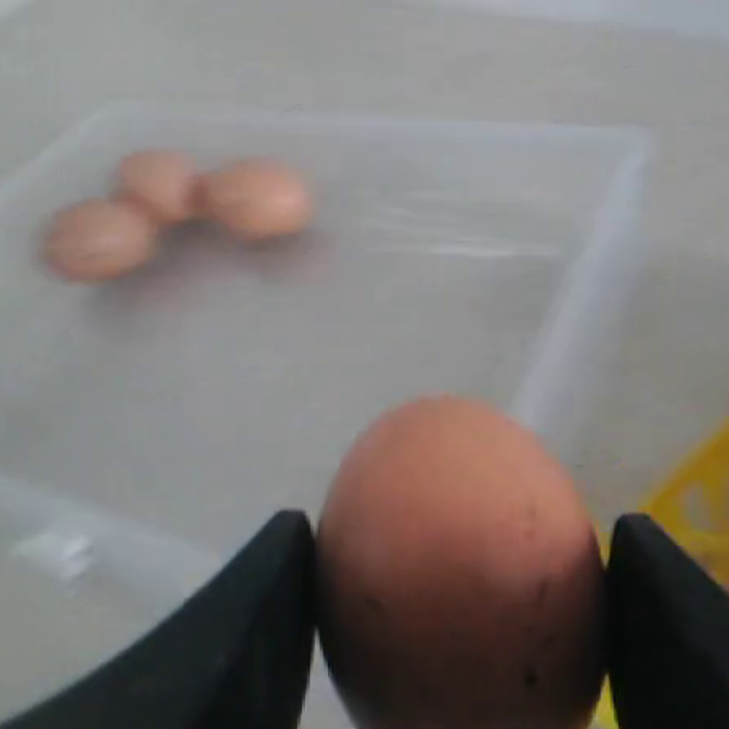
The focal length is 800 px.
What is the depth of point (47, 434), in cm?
36.4
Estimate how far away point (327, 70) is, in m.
0.572
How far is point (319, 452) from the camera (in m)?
0.324
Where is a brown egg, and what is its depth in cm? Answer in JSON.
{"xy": [460, 567], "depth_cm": 9.9}
